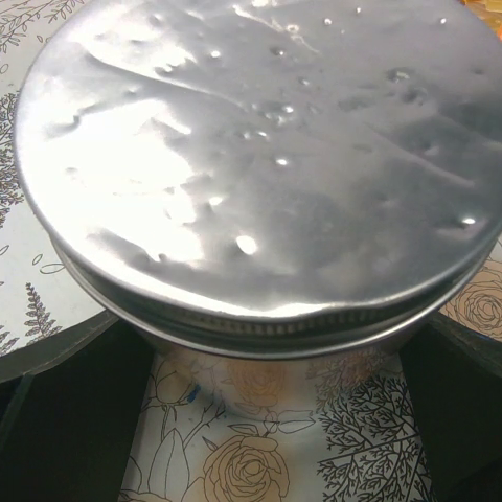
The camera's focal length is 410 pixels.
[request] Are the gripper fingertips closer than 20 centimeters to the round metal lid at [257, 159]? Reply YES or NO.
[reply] YES.
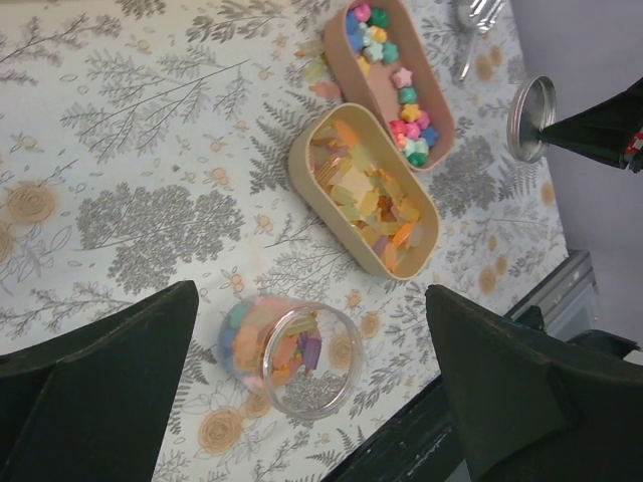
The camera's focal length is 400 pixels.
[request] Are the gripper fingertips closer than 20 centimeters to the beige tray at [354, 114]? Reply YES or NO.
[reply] NO.
